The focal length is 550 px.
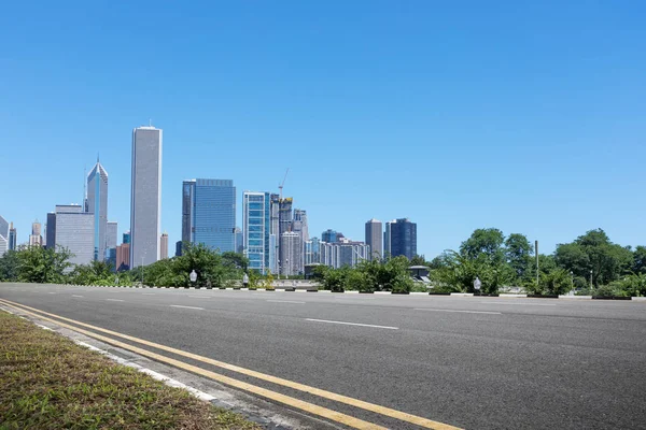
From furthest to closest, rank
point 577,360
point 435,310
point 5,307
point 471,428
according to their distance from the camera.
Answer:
point 5,307 → point 435,310 → point 577,360 → point 471,428

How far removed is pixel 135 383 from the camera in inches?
213

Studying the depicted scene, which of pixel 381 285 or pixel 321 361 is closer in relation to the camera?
pixel 321 361

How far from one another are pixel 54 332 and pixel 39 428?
661cm

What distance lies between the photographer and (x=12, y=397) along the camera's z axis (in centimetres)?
483

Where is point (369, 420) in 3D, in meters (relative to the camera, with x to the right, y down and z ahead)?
(0.38, 1.68, 4.49)

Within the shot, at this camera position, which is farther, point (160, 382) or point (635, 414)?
point (160, 382)

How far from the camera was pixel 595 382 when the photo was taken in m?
5.52

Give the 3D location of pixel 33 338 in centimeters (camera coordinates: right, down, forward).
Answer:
(-460, 196, 875)

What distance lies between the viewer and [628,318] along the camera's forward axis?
11219 millimetres

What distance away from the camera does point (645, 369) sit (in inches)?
239

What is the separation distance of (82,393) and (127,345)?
13.5 feet

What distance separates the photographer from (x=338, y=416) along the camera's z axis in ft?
15.1

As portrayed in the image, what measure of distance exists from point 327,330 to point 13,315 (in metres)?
8.43

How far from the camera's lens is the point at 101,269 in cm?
6231

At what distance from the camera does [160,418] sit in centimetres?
423

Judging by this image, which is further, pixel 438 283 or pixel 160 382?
pixel 438 283

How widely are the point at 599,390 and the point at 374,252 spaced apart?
99.7 ft

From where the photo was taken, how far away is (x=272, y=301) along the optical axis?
18.6m

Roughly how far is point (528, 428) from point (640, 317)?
878 centimetres

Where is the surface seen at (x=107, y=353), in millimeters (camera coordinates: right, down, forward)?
(-3041, 1949, 7750)

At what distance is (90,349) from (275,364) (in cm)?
286

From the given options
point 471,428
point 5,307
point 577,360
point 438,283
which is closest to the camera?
point 471,428
